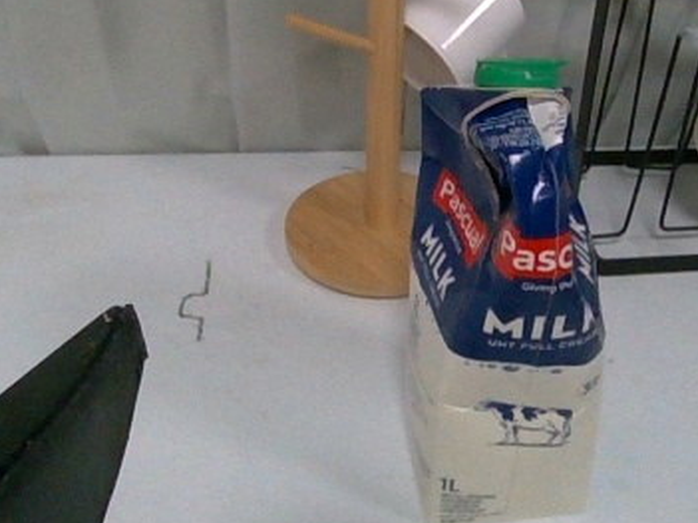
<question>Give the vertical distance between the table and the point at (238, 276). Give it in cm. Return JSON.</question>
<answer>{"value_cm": 0}</answer>
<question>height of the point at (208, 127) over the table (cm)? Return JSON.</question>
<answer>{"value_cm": 3}</answer>
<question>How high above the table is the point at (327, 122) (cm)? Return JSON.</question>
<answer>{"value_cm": 3}</answer>
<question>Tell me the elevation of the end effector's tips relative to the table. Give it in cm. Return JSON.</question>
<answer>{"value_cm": 25}</answer>
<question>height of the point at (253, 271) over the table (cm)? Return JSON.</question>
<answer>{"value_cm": 0}</answer>
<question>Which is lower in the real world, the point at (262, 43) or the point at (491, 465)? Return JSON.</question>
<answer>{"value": "point at (491, 465)"}</answer>
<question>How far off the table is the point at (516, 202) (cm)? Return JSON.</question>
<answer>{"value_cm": 18}</answer>
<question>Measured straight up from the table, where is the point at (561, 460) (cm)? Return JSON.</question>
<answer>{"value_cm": 5}</answer>
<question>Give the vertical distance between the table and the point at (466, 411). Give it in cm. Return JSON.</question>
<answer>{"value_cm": 8}</answer>
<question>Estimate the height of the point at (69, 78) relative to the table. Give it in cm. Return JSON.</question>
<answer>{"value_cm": 8}</answer>
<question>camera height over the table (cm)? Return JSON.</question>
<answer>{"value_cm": 33}</answer>
